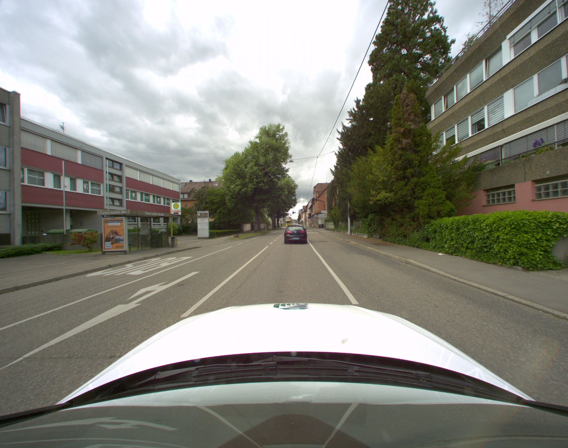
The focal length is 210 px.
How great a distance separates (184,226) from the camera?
4034 cm

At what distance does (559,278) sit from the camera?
4964 millimetres

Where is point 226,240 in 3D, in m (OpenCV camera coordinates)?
(-6.77, 1.91, 23.37)

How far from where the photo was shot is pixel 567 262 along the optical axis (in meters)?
5.76

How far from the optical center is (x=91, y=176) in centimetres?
2311

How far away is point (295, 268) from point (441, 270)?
4.36 meters

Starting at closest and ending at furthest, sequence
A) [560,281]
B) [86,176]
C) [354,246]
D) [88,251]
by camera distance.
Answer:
[560,281] < [354,246] < [88,251] < [86,176]

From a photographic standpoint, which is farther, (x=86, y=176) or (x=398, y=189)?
(x=86, y=176)

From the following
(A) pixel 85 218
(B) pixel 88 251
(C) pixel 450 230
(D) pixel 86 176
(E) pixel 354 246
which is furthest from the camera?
(A) pixel 85 218

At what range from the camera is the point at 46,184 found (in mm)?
18996

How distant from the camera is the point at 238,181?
30461 millimetres

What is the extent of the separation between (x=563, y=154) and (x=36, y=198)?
3260 centimetres

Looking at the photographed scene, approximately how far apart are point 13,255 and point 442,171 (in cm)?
2696

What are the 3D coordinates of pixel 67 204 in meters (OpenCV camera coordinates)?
(-21.33, -1.76, 20.53)

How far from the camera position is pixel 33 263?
10244mm

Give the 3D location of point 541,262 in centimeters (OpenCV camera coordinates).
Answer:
(679, 105, 570)

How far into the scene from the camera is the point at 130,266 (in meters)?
9.48

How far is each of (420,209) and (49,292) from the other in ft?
44.7

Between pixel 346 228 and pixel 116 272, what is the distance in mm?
21911

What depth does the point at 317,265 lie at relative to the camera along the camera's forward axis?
7622 mm

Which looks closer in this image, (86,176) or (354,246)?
(354,246)

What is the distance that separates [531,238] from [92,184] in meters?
33.8
